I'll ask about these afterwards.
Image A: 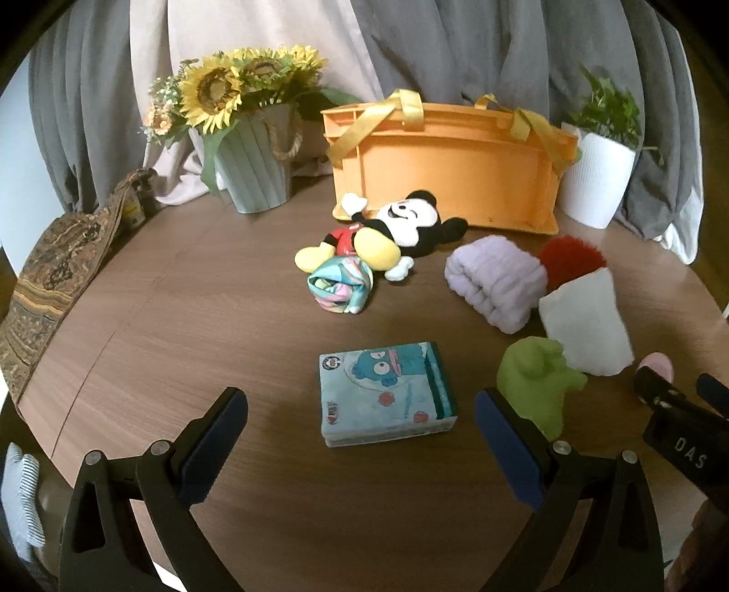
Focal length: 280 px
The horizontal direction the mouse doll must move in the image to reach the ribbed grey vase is left.
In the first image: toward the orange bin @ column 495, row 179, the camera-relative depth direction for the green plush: farther
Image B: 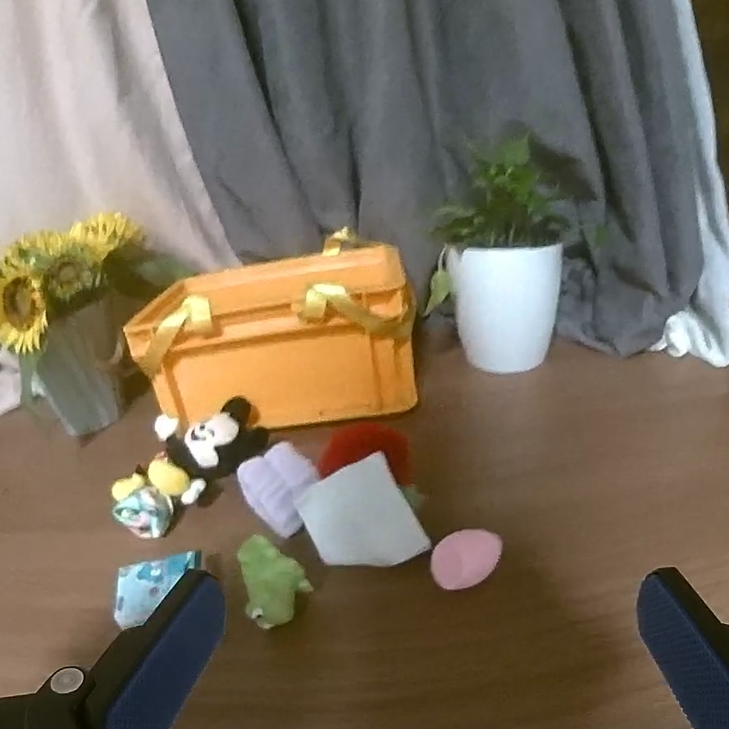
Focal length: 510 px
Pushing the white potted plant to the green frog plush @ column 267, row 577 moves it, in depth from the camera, closer
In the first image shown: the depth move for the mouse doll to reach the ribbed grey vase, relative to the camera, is farther
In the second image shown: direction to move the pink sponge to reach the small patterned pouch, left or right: left
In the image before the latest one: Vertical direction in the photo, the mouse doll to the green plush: down.
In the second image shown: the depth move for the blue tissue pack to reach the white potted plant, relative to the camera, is farther
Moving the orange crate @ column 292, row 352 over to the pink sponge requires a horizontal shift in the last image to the right.
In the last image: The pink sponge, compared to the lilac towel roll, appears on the right side in the image.
